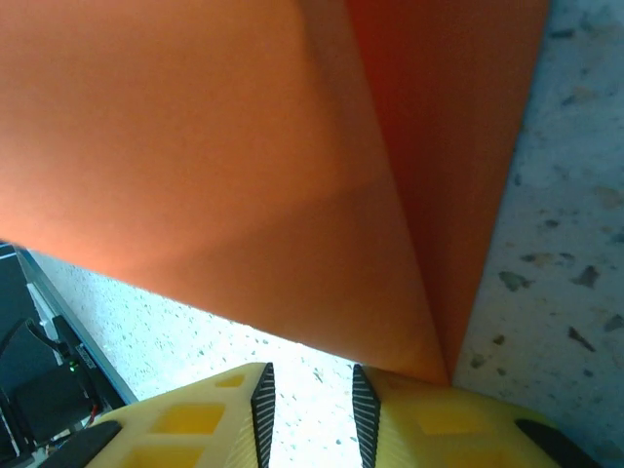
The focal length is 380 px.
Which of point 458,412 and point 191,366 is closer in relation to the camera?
point 458,412

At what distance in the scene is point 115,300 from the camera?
0.808 feet

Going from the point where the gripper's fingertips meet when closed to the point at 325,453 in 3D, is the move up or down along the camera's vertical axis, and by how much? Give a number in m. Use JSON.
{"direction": "down", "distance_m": 0.034}

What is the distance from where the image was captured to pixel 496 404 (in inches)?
2.61

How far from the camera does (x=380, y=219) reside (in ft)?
0.224

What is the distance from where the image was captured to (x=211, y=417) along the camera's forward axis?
69 mm

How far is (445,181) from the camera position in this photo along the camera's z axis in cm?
6.2

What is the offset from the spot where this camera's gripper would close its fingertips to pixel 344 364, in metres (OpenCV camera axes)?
(0.007, -0.002, 0.005)

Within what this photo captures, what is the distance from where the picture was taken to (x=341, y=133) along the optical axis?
65mm

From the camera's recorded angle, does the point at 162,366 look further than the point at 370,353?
Yes

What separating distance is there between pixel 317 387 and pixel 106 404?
1.202 ft

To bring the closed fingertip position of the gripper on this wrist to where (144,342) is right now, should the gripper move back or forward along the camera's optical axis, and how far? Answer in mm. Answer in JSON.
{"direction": "forward", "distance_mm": 138}

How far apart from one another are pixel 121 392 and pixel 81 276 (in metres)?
0.125

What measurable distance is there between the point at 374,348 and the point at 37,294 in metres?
0.664

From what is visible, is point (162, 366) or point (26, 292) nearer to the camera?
point (162, 366)

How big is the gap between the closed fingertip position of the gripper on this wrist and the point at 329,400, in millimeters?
20

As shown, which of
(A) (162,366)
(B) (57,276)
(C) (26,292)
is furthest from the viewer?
(C) (26,292)

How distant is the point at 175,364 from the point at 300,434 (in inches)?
3.99

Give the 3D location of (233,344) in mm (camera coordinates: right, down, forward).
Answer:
(-29, 39, 141)

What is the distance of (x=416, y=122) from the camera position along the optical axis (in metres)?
0.061

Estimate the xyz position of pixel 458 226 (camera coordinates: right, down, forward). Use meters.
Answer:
(0.024, -0.002, 0.063)

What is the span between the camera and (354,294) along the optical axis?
0.238 feet

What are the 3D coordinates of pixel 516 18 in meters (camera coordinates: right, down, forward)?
(0.026, -0.028, 0.047)

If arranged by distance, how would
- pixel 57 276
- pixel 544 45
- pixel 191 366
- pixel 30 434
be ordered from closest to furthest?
pixel 544 45 < pixel 191 366 < pixel 30 434 < pixel 57 276

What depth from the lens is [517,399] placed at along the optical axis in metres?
0.066

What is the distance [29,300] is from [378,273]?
753 mm
